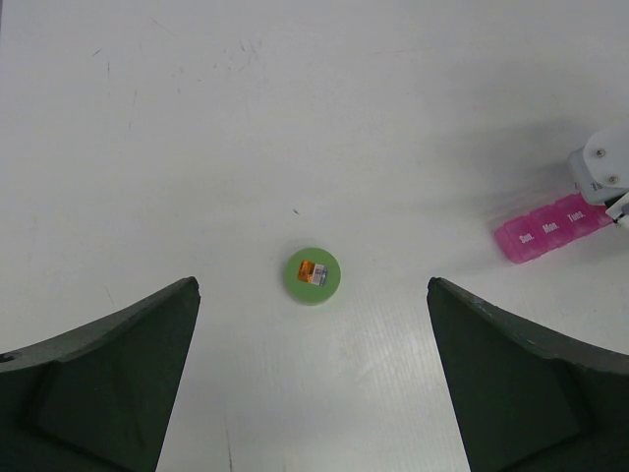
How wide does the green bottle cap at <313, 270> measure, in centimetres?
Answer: I'd put it at 4.7 centimetres.
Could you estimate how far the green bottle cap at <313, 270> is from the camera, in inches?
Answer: It's roughly 13.0 inches from the lens.
